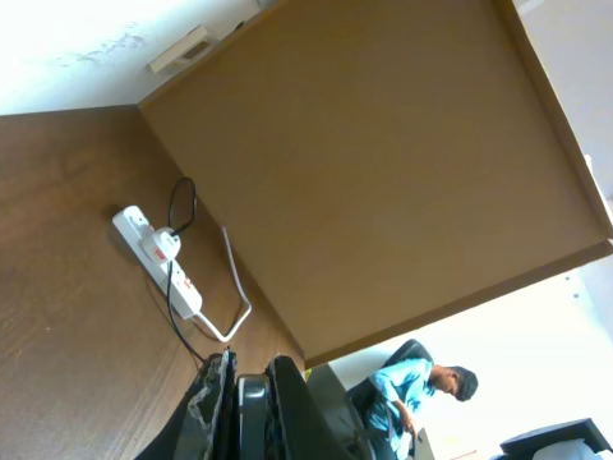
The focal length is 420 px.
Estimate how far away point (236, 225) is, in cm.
106.4
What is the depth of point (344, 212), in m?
1.008
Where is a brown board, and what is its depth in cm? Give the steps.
Position in the image: (364, 132)
Edge pixels: (228, 227), (548, 83)
Span in the image = sqrt((548 - 228)^2 + (227 - 83)^2) = 351 px
True span: about 76.5 cm
Depth = focal length * true span / span in the image = 420 * 76.5 / 351 = 91.5 cm
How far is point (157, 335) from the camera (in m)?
0.603
